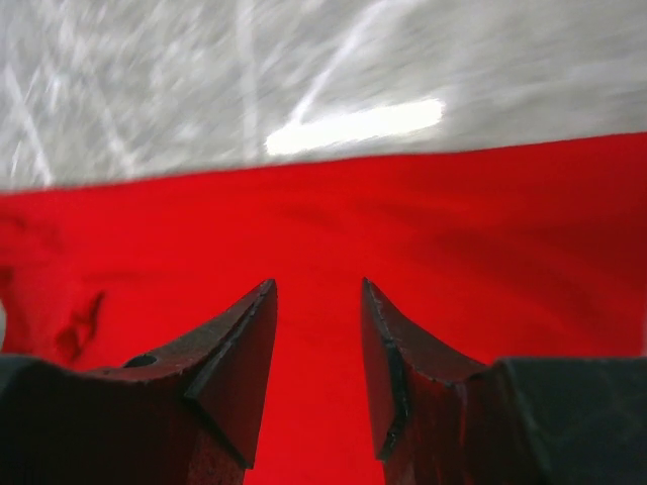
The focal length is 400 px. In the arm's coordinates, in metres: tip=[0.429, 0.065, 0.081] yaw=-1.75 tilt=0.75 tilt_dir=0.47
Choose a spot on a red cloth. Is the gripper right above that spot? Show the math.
Red cloth: at (511, 250)
Going straight down, the gripper lands at: (384, 245)
Offset right in the image ≈ 0.058 m
Offset up in the image ≈ 0.005 m
Image right, in the arm's axes = (cos(yaw), sin(yaw)) = (cos(-1.75), sin(-1.75)) = (-0.178, -0.984)
Image up, in the arm's axes = (-sin(yaw), cos(yaw)) = (0.984, -0.178)
Move = offset right · image right + offset up · image up = 0.058 · (-0.178, -0.984) + 0.005 · (0.984, -0.178) = (-0.005, -0.058) m
Goal = tip + move = (0.429, 0.065) + (-0.005, -0.058) = (0.424, 0.007) m
Length of the move = √((-0.005)² + (-0.058)²) = 0.058 m
Lined up (within 0.02 m)? 0.058 ≥ 0.02, so no
